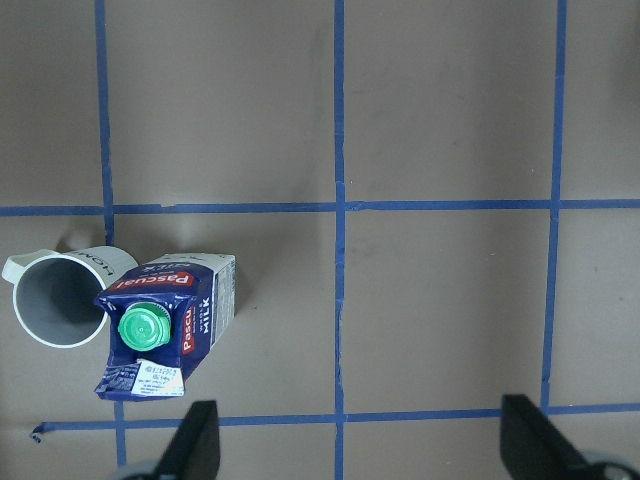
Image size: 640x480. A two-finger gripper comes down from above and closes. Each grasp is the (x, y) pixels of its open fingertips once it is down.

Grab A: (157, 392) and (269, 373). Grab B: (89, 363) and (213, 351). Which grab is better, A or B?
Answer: B

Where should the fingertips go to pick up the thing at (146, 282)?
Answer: [[97, 337], [216, 323]]

